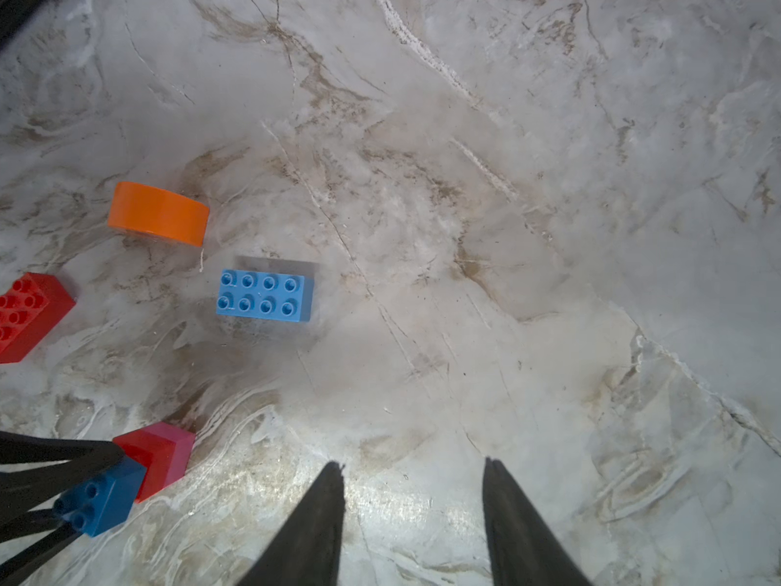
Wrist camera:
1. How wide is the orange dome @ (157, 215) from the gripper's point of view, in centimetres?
Probably around 3.2cm.
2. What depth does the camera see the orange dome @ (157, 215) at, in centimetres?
The camera is 23.9cm from the orange dome @ (157, 215).
